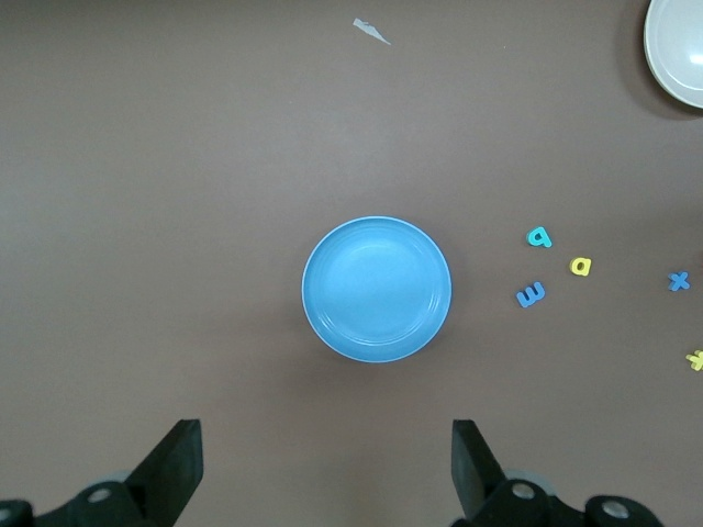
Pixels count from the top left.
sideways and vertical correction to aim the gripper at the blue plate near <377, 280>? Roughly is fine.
right: 4 centimetres and up: 1 centimetre
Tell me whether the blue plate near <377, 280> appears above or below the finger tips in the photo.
above
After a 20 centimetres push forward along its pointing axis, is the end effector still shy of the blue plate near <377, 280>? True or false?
true
